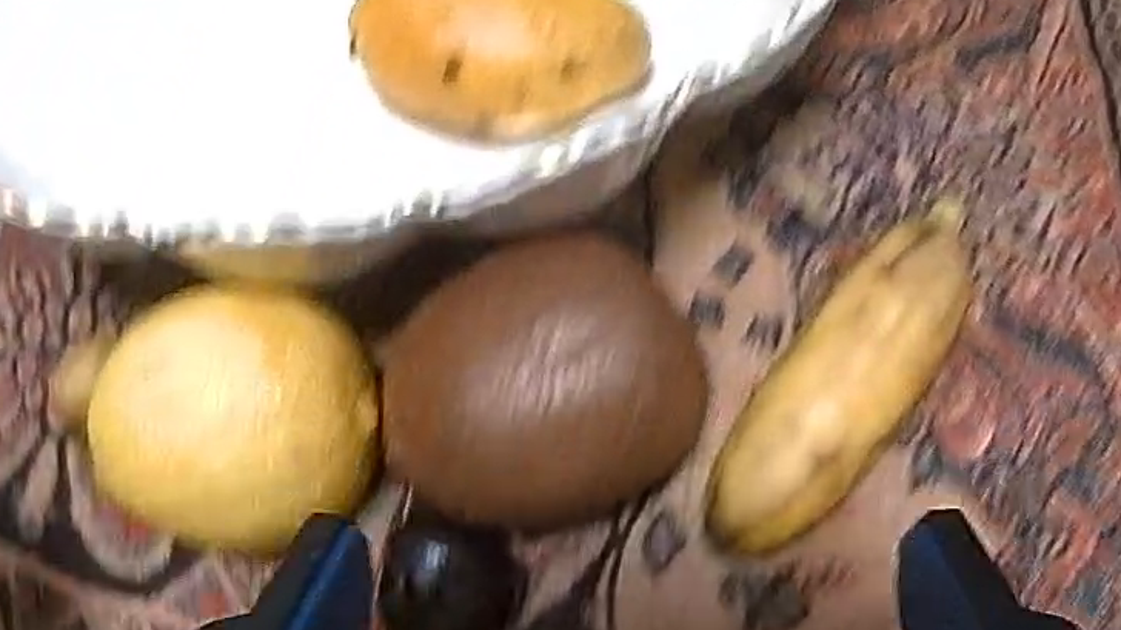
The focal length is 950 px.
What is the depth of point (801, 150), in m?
0.240
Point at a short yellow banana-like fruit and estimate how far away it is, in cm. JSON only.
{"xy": [880, 335], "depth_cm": 19.0}
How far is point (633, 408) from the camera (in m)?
0.169
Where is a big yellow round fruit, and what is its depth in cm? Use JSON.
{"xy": [230, 405], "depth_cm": 15.9}
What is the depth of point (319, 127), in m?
0.246
